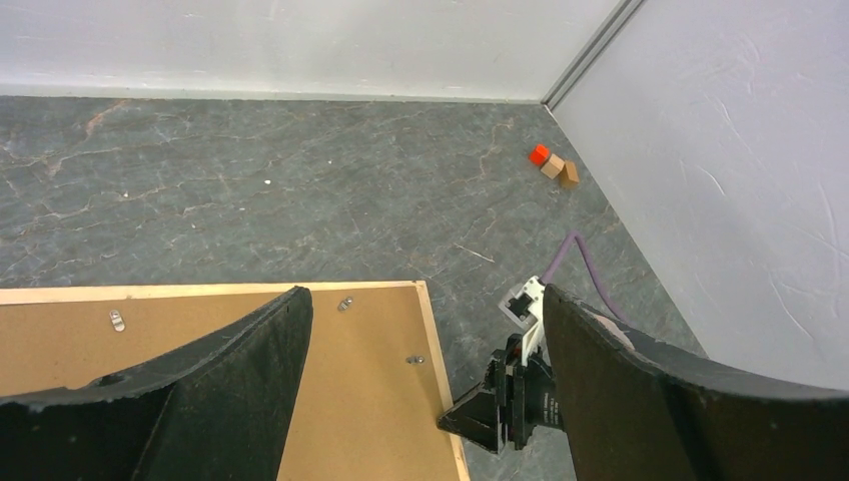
### From the wrist camera view, how far is the board near (372, 398) from the fingertips?
37.5 centimetres

### From fingertips to the small metal clip near (116, 318), what's the distance?
41.3 centimetres

